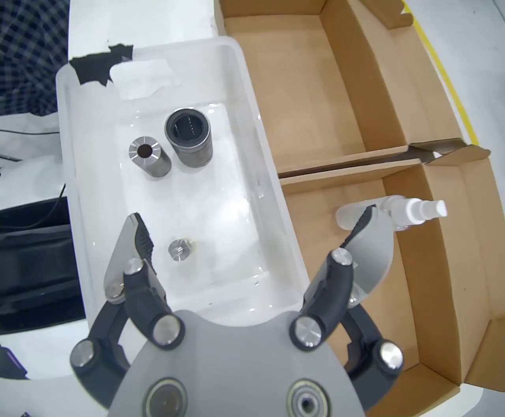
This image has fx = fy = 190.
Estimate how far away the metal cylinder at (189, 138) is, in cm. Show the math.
Real size ≈ 4.8 cm
Edge pixels: (173, 148), (210, 126)
Size in pixels = √((210 − 173)² + (148 − 126)²) = 43 px
Depth = focal length × real size / size in pixels = 190 × 4.8 / 43 = 21.2 cm
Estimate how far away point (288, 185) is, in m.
0.228
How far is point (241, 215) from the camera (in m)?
0.277
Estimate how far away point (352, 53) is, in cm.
29.1
